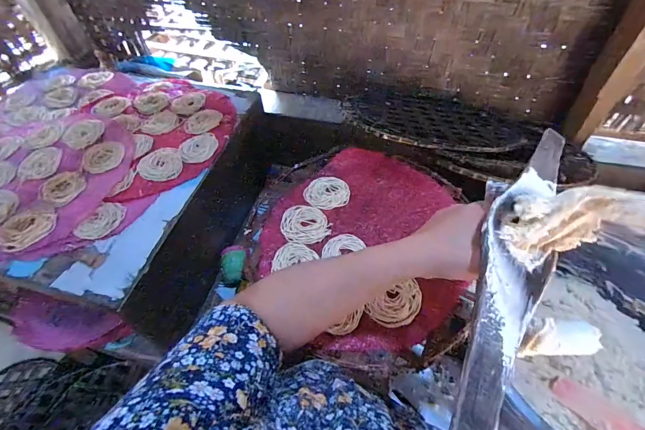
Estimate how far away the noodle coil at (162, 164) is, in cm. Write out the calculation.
Edge pixels: (136, 165), (183, 165)
Actual size ≈ 8.8 cm
Size in the image = 183 - 136 = 47 px
Focal length ≈ 330 px
Distance = focal length * actual size / size in the image = 330 * 8.8 / 47 = 61.8 cm
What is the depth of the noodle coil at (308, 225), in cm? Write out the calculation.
Edge pixels: (280, 225), (329, 225)
Actual size ≈ 8.4 cm
Size in the image = 329 - 280 = 49 px
Distance = focal length * actual size / size in the image = 330 * 8.4 / 49 = 56.6 cm
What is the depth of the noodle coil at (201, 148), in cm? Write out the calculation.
Edge pixels: (179, 147), (218, 147)
Actual size ≈ 7.8 cm
Size in the image = 218 - 179 = 39 px
Distance = focal length * actual size / size in the image = 330 * 7.8 / 39 = 66.0 cm
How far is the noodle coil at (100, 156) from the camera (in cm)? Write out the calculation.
Edge pixels: (81, 165), (125, 149)
Actual size ≈ 8.8 cm
Size in the image = sqrt((125 - 81)^2 + (165 - 149)^2) = 47 px
Distance = focal length * actual size / size in the image = 330 * 8.8 / 47 = 61.8 cm
